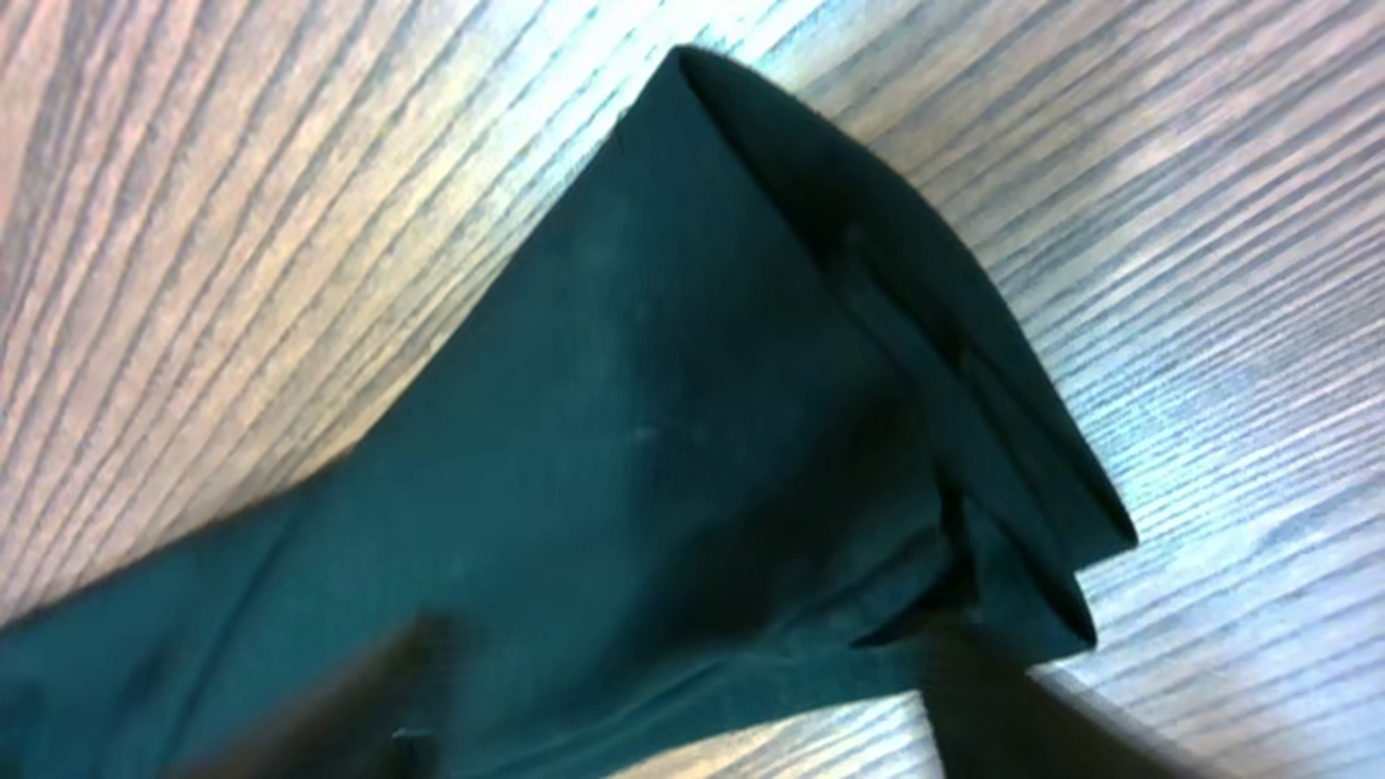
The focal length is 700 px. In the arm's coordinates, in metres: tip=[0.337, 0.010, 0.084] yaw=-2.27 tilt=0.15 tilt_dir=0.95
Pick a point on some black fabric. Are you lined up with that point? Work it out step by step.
Black fabric: at (728, 457)
Where the gripper would land: (743, 375)
Error right in the image ≈ -0.003 m
Error up in the image ≈ -0.024 m
Image right, in the arm's axes = (cos(yaw), sin(yaw)) = (cos(-2.27), sin(-2.27)) = (-0.644, -0.765)
Image up, in the arm's axes = (-sin(yaw), cos(yaw)) = (0.765, -0.644)
Move = error right × image right + error up × image up = -0.003 × (-0.644, -0.765) + (-0.024) × (0.765, -0.644) = (-0.016, 0.018) m
New position = tip + move = (0.337, 0.010) + (-0.016, 0.018) = (0.321, 0.028) m
Length of the move = √((-0.016)² + 0.018²) = 0.024 m
Lined up (within 0.02 m)? 0.024 ≥ 0.02, so no
